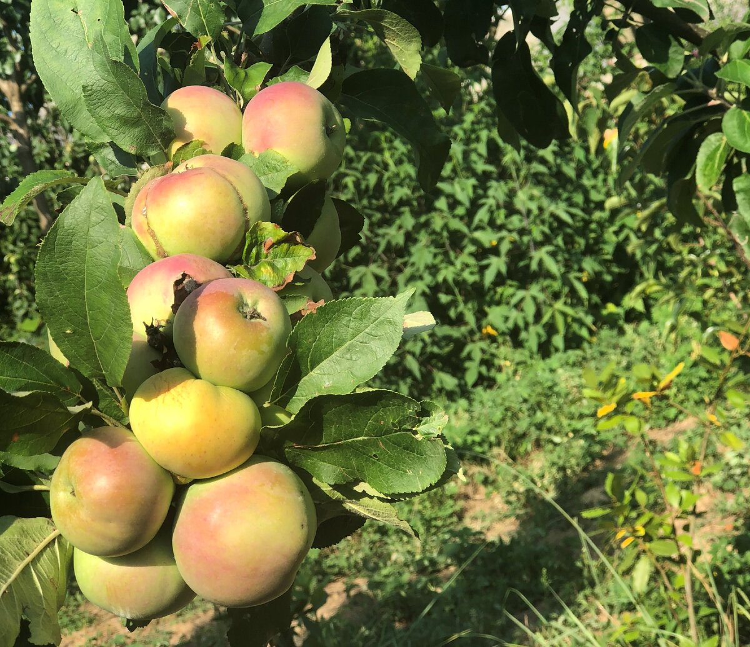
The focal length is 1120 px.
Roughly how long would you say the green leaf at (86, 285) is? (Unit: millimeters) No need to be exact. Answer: 88
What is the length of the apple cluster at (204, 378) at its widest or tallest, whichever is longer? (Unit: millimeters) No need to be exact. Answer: 255
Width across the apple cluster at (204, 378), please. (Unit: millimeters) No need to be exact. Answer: 117
